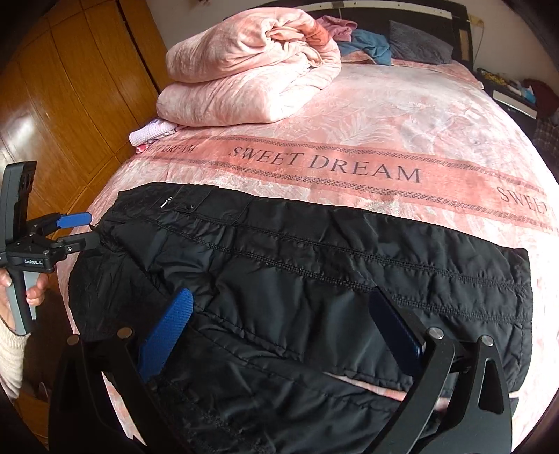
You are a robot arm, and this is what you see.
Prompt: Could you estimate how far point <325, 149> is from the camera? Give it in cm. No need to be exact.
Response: 40 cm

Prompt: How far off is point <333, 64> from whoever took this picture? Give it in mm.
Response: 640 mm

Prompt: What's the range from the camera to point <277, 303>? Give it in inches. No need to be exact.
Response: 9 in

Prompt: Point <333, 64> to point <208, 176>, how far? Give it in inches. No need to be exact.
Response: 26 in

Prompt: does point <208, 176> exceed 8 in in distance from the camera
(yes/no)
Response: yes

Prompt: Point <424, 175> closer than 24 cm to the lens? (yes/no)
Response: no

